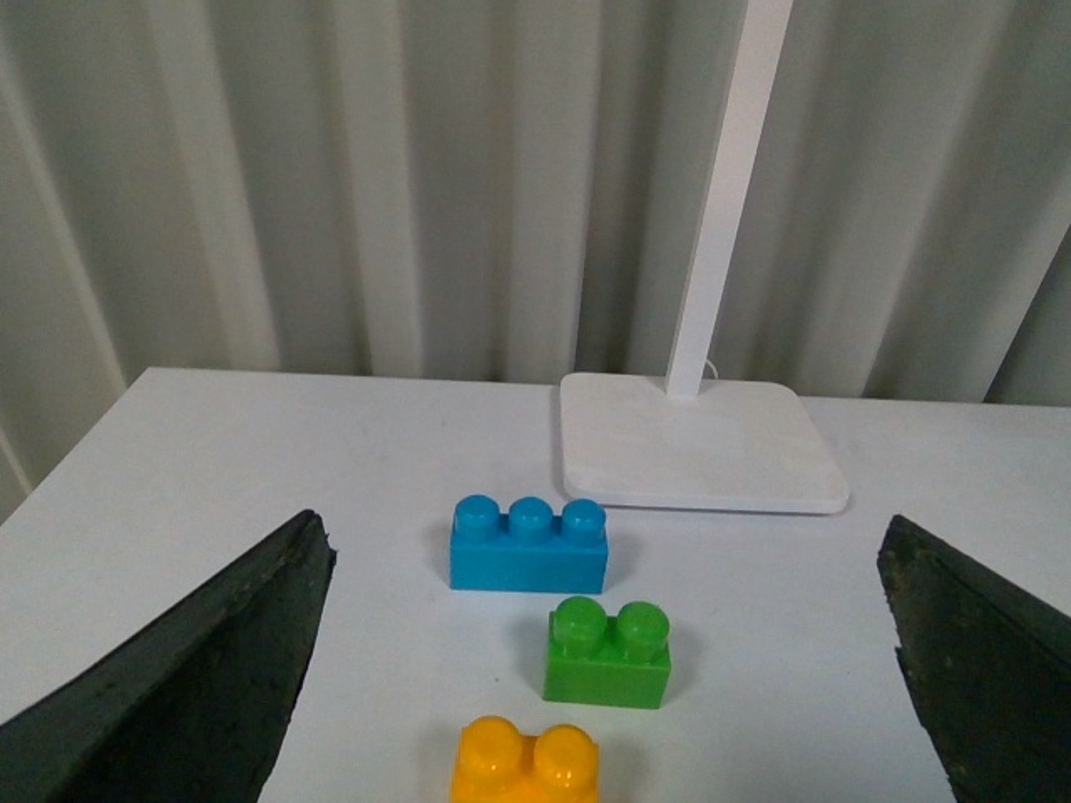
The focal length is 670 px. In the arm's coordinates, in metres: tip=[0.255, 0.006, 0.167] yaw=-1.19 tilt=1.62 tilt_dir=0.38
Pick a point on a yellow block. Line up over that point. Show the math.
Yellow block: at (522, 763)
Going straight down, the gripper lands: below the picture
Error right in the picture ≈ -0.010 m
Error up in the picture ≈ 0.102 m
Picture right, in the arm's axes = (cos(yaw), sin(yaw)) = (cos(-1.19), sin(-1.19)) = (0.372, -0.928)
Picture up, in the arm's axes = (-sin(yaw), cos(yaw)) = (0.928, 0.372)
Move = error right × picture right + error up × picture up = -0.010 × (0.372, -0.928) + 0.102 × (0.928, 0.372) = (0.091, 0.047) m
Target = tip + move = (0.255, 0.006) + (0.091, 0.047) = (0.346, 0.053) m
Distance to move = √(0.091² + 0.047²) = 0.102 m
Lined up already (within 0.02 m)? 0.102 ≥ 0.02, so no
